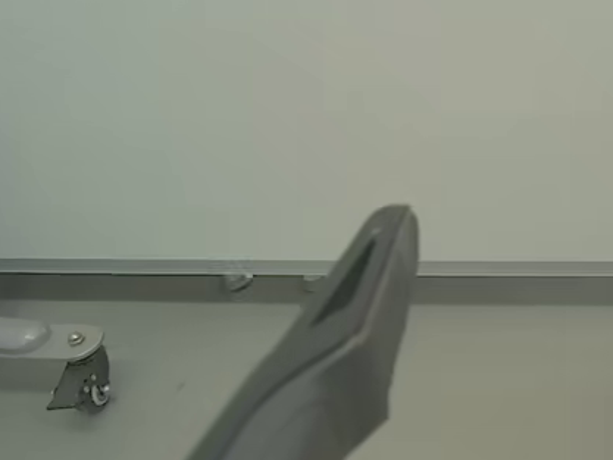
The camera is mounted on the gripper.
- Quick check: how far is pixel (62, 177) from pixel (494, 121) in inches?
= 19.7
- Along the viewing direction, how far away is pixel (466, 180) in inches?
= 29.3
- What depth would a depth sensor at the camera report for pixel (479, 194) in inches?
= 29.5
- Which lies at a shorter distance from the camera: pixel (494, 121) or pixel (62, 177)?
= pixel (494, 121)
